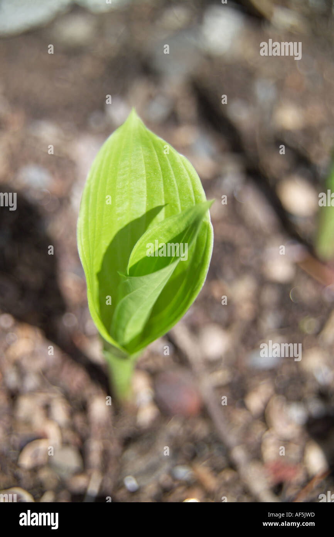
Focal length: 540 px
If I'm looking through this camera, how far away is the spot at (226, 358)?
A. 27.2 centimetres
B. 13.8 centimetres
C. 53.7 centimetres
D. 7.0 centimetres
A
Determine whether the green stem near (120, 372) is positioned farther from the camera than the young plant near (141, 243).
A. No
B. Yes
B
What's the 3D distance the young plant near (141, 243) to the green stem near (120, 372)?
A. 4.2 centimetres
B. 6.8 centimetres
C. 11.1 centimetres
B
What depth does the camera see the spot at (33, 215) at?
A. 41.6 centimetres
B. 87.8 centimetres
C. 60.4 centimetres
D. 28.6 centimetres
D
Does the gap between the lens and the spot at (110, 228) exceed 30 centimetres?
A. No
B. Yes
A
